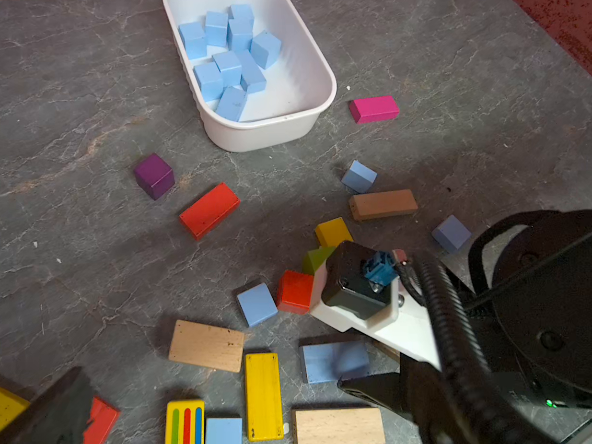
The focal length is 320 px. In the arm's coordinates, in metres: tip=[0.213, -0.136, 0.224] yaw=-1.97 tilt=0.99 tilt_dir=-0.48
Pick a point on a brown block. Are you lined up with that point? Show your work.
Brown block: at (384, 203)
Spot straight below the gripper: (218, 387)
Gap right in the picture ≈ 0.180 m
Gap up in the picture ≈ 0.173 m
Picture right, in the arm's axes = (cos(yaw), sin(yaw)) = (cos(-1.97), sin(-1.97)) = (-0.389, -0.921)
Picture up, in the arm's axes = (-sin(yaw), cos(yaw)) = (0.921, -0.389)
Move = gap right * picture right + gap up * picture up = 0.180 * (-0.389, -0.921) + 0.173 * (0.921, -0.389) = (0.089, -0.233) m
Goal = tip + move = (0.213, -0.136) + (0.089, -0.233) = (0.302, -0.369) m
Distance to move = sqrt(0.089^2 + (-0.233)^2) = 0.249 m
Lined up (within 0.02 m)? 0.249 >= 0.02, so no
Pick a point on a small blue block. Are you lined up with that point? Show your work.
Small blue block: at (358, 176)
Spot straight below the gripper: (218, 387)
Gap right in the picture ≈ 0.149 m
Gap up in the picture ≈ 0.200 m
Picture right, in the arm's axes = (cos(yaw), sin(yaw)) = (cos(-1.97), sin(-1.97)) = (-0.389, -0.921)
Picture up, in the arm's axes = (-sin(yaw), cos(yaw)) = (0.921, -0.389)
Move = gap right * picture right + gap up * picture up = 0.149 * (-0.389, -0.921) + 0.200 * (0.921, -0.389) = (0.126, -0.215) m
Goal = tip + move = (0.213, -0.136) + (0.126, -0.215) = (0.339, -0.351) m
Distance to move = sqrt(0.126^2 + (-0.215)^2) = 0.249 m
Lined up (within 0.02 m)? 0.249 >= 0.02, so no
